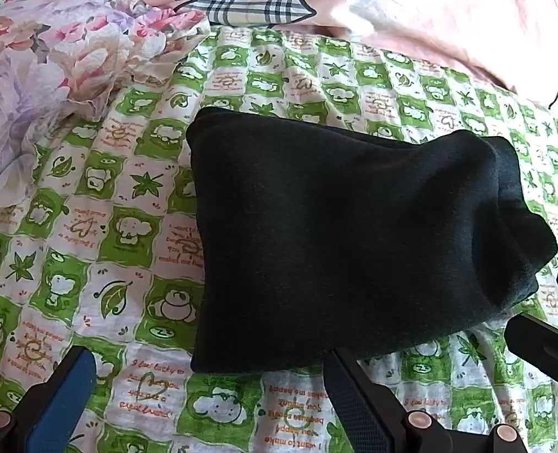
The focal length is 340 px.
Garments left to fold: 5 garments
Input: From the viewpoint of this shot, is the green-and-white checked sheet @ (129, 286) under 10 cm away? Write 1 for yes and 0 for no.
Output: 0
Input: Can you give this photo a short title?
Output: Dark fabric on patterned bedding
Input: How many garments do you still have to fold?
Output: 5 garments
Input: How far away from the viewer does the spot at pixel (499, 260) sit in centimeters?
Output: 17.9 cm
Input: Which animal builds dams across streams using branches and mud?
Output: The beaver
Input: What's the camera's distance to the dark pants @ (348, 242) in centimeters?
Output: 17.2 cm
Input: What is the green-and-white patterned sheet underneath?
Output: The green-and-white patterned sheet is under a piece of dark, folded fabric.
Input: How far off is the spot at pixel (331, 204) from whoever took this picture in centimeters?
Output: 18.6 cm
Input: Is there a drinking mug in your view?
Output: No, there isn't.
